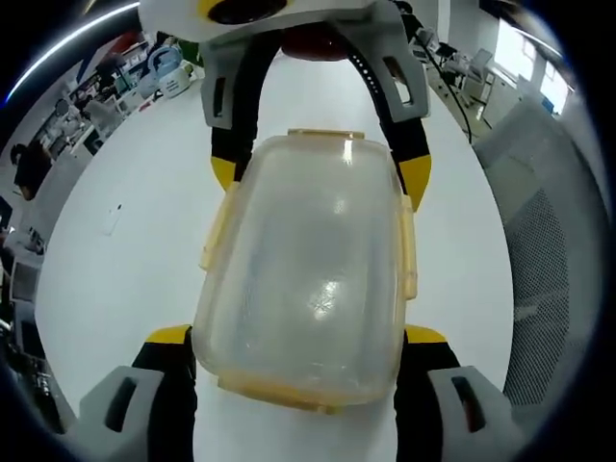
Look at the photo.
So how far away from us is the point at (x=234, y=269) in this picture? -> approximately 11.9 centimeters
From the camera, how far is the point at (x=219, y=321)? -> approximately 10.4 centimeters
Can you tell if the point at (x=323, y=177) is more than 22 centimeters away from the camera? Reply YES or NO. -> NO
How much more remote from the camera is the point at (x=197, y=280) than the point at (x=395, y=365)? -> approximately 10.0 centimeters
Work out how far the point at (x=208, y=333) is from the camera's viewpoint. -> approximately 9.9 centimeters
Estimate the camera's range to the point at (x=137, y=255). -> approximately 20.0 centimeters
